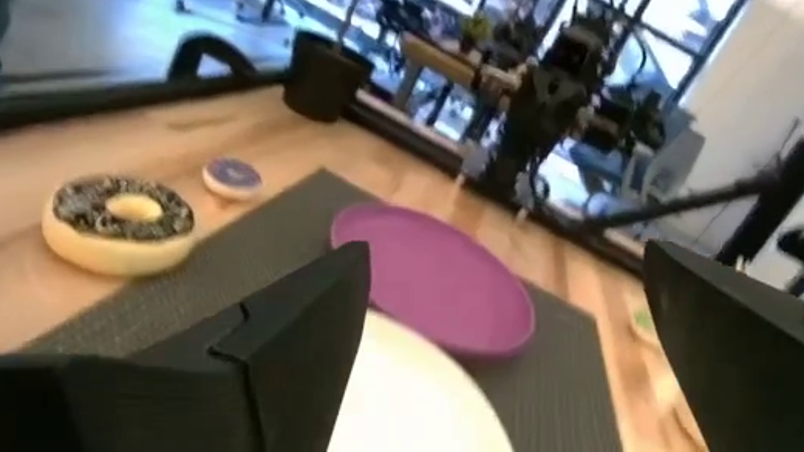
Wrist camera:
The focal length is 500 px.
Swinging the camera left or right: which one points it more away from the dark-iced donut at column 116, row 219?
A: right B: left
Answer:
A: right
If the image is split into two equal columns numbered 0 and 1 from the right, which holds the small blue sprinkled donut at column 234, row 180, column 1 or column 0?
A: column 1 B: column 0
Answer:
A: column 1
